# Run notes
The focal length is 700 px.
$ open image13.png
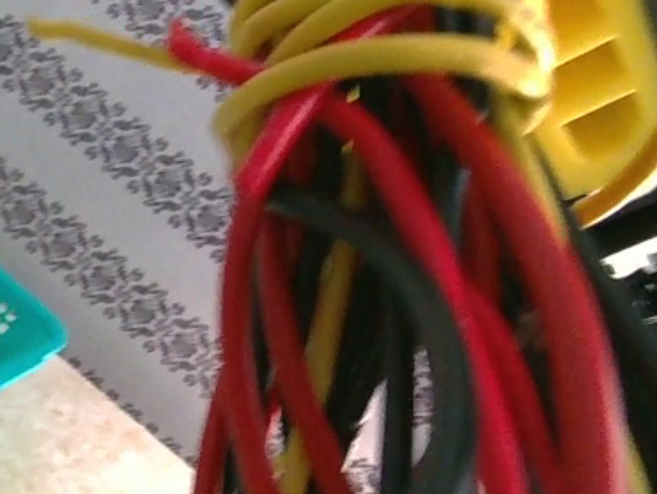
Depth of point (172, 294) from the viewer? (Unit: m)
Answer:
0.753
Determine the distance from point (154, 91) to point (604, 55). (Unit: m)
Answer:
0.668
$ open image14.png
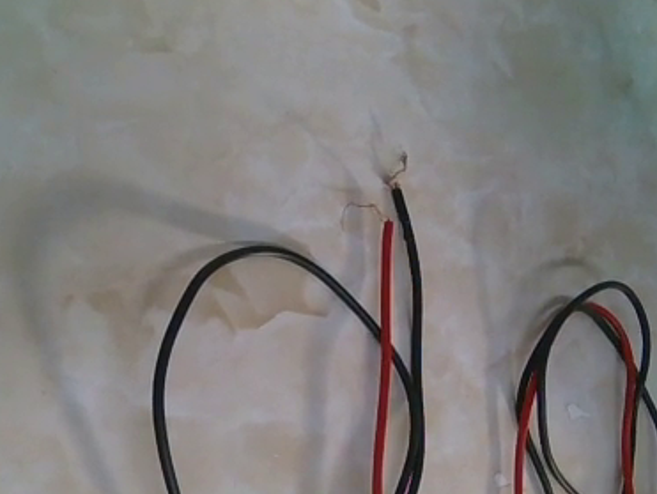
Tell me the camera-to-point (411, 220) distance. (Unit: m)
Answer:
0.257
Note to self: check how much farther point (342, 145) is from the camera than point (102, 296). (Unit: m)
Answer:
0.057
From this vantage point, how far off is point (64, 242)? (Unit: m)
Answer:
0.180
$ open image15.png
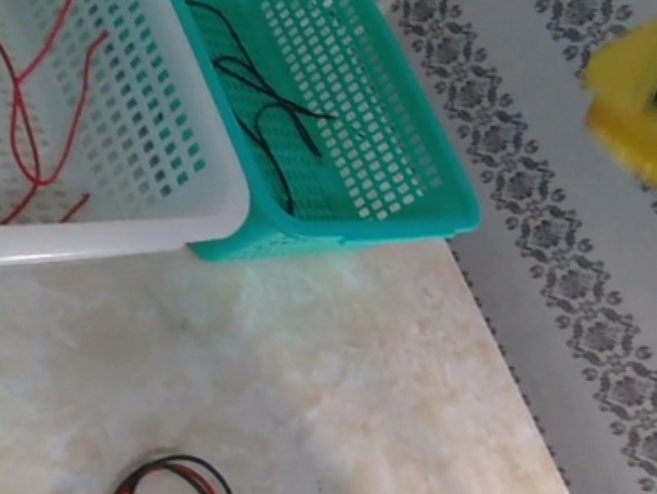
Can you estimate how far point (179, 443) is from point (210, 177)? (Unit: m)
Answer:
0.158
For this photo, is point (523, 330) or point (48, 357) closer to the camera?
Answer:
point (48, 357)
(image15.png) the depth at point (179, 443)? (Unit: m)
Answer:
0.403
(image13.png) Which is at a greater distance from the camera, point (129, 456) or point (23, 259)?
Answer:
point (23, 259)
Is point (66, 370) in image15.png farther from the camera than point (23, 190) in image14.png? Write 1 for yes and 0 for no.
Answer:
1
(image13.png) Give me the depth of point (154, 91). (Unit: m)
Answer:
0.728
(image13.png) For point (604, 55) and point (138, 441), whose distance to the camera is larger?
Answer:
point (138, 441)
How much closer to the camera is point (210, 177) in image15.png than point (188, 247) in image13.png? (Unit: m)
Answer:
0.353
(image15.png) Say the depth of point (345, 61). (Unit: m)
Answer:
0.655
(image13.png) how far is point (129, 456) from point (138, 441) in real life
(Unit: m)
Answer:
0.032
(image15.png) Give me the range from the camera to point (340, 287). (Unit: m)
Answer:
0.593
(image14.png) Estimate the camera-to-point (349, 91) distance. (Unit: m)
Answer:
0.246
